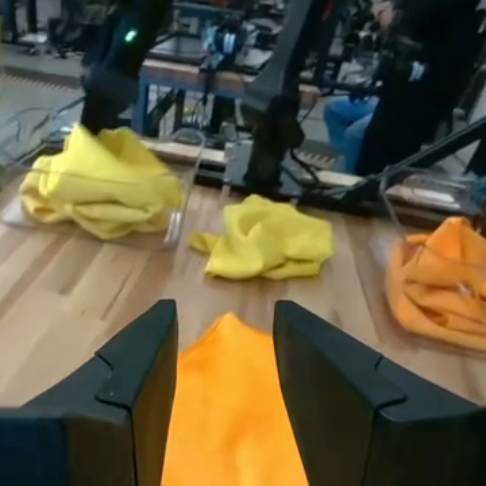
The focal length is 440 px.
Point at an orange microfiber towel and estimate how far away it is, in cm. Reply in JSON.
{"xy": [452, 305], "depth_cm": 44.6}
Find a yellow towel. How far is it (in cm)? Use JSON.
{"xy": [273, 245], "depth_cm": 51.2}
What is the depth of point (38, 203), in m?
0.531
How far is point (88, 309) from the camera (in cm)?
43.0
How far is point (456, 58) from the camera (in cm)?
144.2
